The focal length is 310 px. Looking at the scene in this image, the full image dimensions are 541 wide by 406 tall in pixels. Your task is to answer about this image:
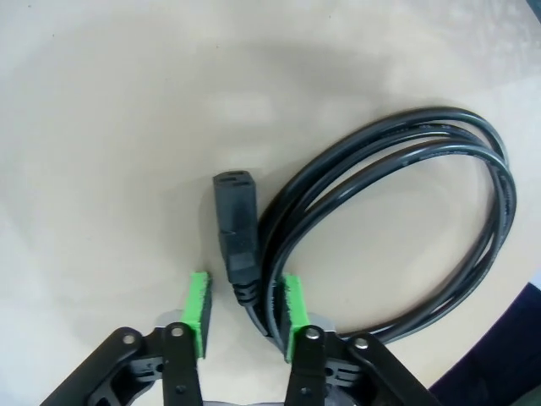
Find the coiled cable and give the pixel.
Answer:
(396,211)

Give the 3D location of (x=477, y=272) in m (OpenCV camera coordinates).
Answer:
(0.136, 0.041, 0.167)

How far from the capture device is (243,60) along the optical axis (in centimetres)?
11.4

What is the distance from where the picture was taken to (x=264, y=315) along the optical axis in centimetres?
15.2

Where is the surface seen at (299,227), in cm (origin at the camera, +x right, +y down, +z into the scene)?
(1.3, 0.8, 13.4)

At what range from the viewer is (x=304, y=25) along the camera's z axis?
0.111m

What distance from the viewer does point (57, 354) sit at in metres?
0.164

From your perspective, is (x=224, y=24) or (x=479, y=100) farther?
(x=479, y=100)

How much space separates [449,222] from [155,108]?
0.162 meters

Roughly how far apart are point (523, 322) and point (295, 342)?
53.0 cm

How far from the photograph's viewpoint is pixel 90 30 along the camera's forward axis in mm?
100

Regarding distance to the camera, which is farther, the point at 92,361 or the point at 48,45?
the point at 48,45

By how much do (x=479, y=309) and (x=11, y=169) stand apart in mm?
317

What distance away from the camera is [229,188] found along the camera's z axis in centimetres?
11.2

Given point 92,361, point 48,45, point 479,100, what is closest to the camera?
point 92,361

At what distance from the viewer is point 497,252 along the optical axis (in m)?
0.162

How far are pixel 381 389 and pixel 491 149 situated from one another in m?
0.142

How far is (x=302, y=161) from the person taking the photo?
0.133 meters
